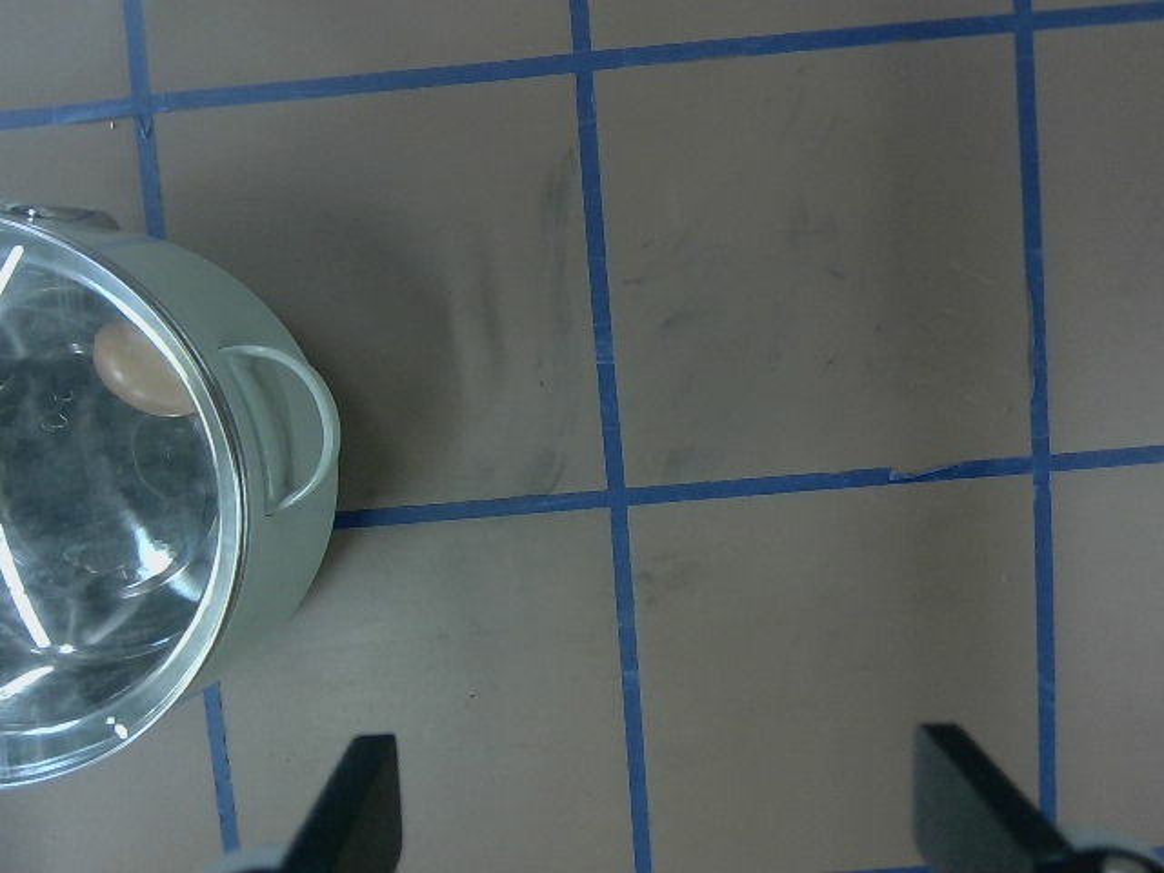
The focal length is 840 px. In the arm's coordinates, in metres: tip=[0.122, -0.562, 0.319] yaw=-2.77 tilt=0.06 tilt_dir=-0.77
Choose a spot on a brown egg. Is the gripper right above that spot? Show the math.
Brown egg: pixel (135, 371)
Where the gripper would land: (623, 516)
Offset right in the picture ≈ -0.235 m
Offset up in the picture ≈ 0.083 m
Picture right, in the arm's axes = (cos(yaw), sin(yaw)) = (cos(-2.77), sin(-2.77)) = (-0.932, -0.363)
Picture up, in the arm's axes = (-sin(yaw), cos(yaw)) = (0.363, -0.932)
Move = offset right × picture right + offset up × picture up = -0.235 × (-0.932, -0.363) + 0.083 × (0.363, -0.932) = (0.249, 0.008) m
Target = tip + move = (0.122, -0.562) + (0.249, 0.008) = (0.371, -0.554) m
Length of the move = √(0.249² + 0.008²) = 0.249 m
Lined up (within 0.02 m)? 0.249 ≥ 0.02, so no
